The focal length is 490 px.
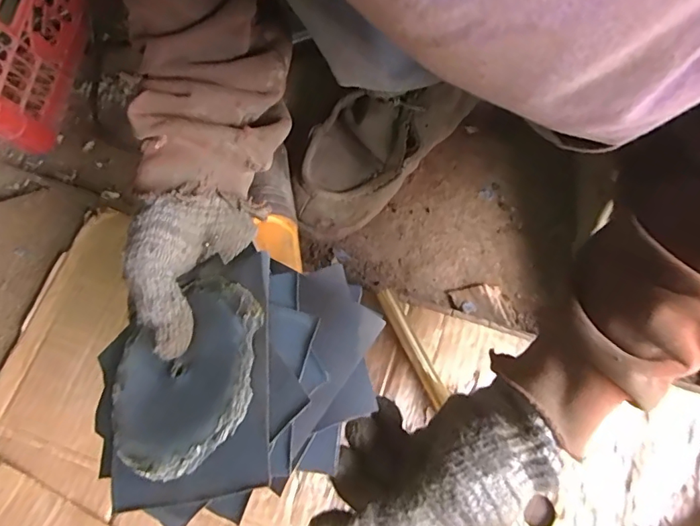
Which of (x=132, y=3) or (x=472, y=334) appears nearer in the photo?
(x=132, y=3)

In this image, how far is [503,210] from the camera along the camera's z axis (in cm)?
54.6

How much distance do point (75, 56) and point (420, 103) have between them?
1.325 feet

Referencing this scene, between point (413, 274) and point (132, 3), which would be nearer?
point (132, 3)

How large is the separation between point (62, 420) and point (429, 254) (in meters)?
0.380

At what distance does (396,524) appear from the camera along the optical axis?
0.281 meters

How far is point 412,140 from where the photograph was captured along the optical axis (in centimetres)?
48.5

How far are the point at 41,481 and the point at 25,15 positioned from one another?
43.6 cm

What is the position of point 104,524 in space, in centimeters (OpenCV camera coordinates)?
(-19.7, 20.9, 39.9)

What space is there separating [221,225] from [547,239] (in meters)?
0.365

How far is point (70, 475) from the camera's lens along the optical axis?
16.28 inches

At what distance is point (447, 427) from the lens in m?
0.313

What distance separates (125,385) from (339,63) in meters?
0.264

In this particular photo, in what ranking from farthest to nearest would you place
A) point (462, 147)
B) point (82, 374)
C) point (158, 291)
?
point (462, 147) → point (82, 374) → point (158, 291)

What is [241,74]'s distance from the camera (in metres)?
0.353

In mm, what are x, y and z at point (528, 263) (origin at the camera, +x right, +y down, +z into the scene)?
(191, 0, 524)

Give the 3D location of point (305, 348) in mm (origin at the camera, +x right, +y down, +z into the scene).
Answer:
(-26, 49, 283)

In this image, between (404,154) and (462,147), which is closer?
(404,154)

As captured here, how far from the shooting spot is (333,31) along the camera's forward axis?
1.049 ft

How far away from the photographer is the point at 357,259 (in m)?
0.523

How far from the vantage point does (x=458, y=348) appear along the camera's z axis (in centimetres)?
44.7

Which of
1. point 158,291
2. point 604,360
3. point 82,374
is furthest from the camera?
point 82,374

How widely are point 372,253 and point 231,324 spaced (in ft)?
0.823
